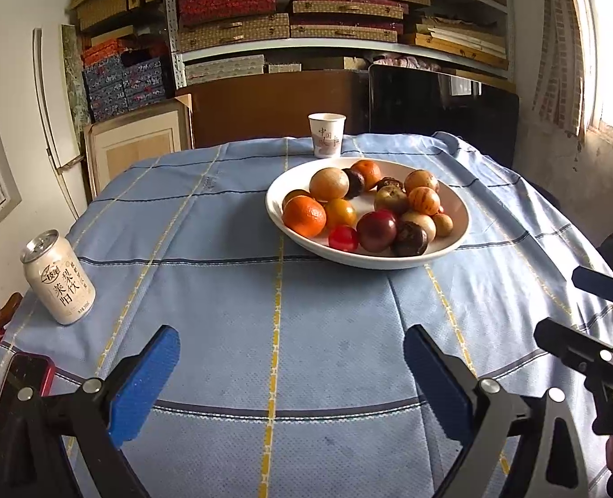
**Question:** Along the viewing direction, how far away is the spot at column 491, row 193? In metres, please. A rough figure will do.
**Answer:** 0.39 metres

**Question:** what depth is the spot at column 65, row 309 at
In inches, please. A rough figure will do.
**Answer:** 8 inches

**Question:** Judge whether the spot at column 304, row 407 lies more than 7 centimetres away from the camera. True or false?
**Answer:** true

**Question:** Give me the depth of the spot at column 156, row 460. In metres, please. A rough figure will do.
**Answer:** 0.13 metres

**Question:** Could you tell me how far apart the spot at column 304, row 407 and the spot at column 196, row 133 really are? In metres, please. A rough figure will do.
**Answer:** 1.36 metres

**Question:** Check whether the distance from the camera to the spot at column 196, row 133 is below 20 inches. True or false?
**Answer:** false

